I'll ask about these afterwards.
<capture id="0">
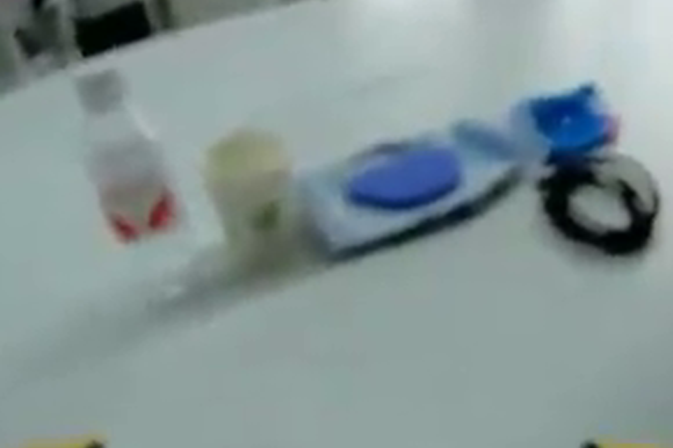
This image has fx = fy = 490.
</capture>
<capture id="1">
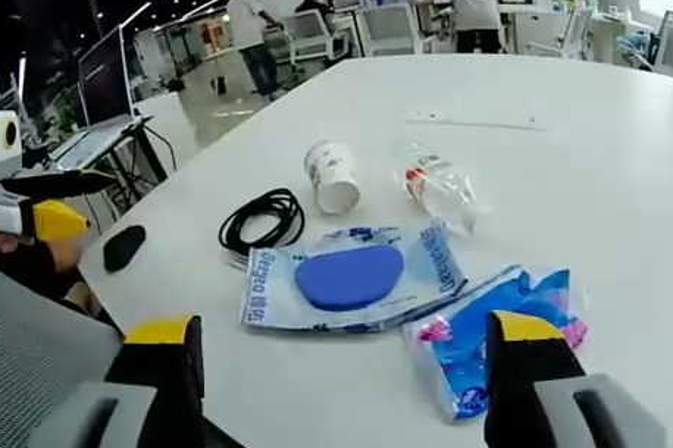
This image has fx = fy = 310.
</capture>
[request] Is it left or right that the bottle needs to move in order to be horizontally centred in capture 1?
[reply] left
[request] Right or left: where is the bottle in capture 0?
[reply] left
